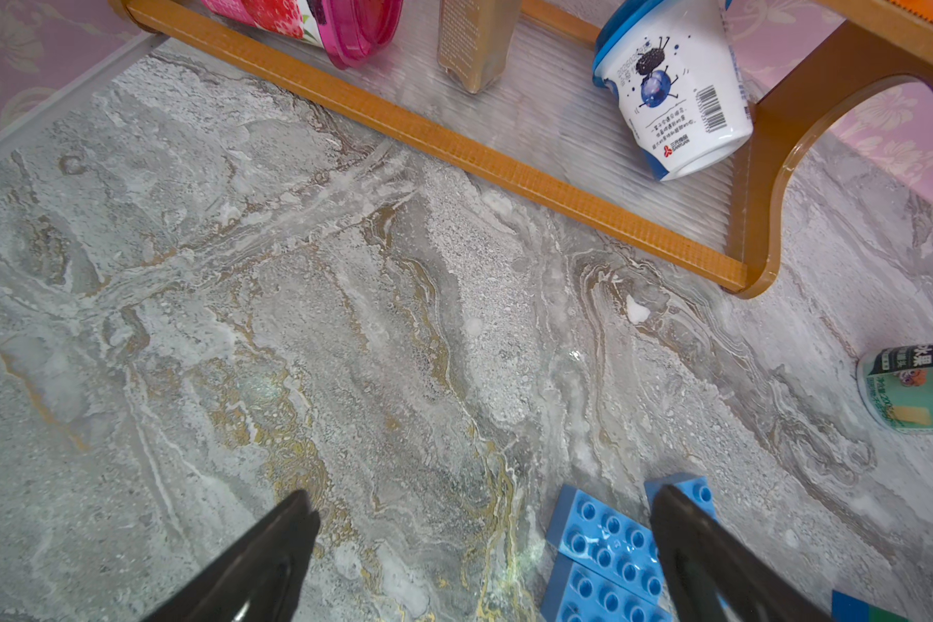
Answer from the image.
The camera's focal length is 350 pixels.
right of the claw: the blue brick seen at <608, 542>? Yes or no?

Yes

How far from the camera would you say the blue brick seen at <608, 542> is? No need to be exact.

193 mm

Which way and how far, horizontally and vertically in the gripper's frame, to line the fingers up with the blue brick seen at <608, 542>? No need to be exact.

Right: 68 mm and down: 109 mm

